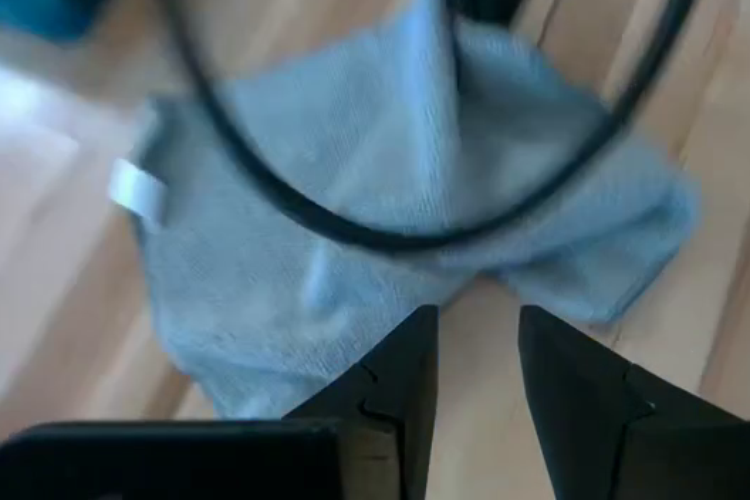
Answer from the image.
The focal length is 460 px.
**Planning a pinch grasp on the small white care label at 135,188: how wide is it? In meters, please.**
0.02 meters.

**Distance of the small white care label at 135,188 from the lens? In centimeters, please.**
24 centimeters.

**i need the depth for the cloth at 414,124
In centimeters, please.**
23 centimeters.

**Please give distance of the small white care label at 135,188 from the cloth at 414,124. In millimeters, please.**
152 millimeters.

